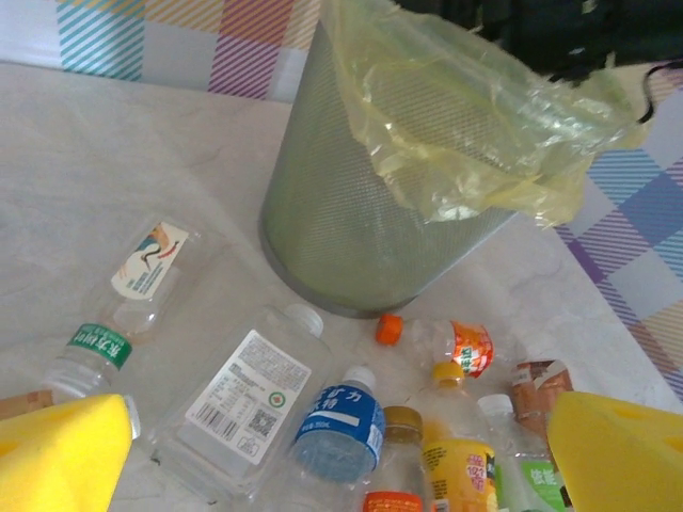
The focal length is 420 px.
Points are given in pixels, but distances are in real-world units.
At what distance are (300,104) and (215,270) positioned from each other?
181 millimetres

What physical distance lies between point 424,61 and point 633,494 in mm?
218

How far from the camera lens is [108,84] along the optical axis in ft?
1.68

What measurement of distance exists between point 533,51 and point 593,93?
130mm

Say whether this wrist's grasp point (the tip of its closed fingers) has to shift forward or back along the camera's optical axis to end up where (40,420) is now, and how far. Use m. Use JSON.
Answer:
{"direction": "back", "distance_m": 0.017}

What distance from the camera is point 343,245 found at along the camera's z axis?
1.197 ft

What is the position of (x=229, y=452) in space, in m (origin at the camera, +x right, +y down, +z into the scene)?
(-0.070, 0.131, 0.278)

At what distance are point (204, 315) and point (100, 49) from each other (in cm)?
36.1

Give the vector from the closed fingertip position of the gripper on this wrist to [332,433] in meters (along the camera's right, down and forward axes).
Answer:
(-0.003, 0.095, 0.215)

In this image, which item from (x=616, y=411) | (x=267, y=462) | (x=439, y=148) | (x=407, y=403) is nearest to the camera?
(x=616, y=411)

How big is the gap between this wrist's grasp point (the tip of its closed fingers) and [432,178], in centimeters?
20.7

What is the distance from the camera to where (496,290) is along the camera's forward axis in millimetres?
575

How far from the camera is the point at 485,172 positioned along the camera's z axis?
25.7 cm

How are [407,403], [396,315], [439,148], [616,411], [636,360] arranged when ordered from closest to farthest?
[616,411]
[439,148]
[407,403]
[396,315]
[636,360]

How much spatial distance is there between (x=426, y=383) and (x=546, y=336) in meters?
0.23

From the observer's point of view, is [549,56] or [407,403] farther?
[407,403]

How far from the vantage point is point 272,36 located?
56.3 cm

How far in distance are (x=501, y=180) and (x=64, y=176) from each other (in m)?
0.40

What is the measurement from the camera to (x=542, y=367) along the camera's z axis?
1.433ft

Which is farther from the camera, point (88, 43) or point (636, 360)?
point (636, 360)

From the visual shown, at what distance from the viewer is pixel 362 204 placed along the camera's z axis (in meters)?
0.32

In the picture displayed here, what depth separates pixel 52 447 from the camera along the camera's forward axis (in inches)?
2.71

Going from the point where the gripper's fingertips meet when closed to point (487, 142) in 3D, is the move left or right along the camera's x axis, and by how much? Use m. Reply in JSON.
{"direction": "right", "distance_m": 0.088}

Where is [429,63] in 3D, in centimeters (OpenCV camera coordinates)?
(5.2, -10.7, 22.9)

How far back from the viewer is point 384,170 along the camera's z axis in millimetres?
280

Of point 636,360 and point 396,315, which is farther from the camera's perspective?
point 636,360

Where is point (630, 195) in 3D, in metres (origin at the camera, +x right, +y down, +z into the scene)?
(0.498, -0.104, 0.701)
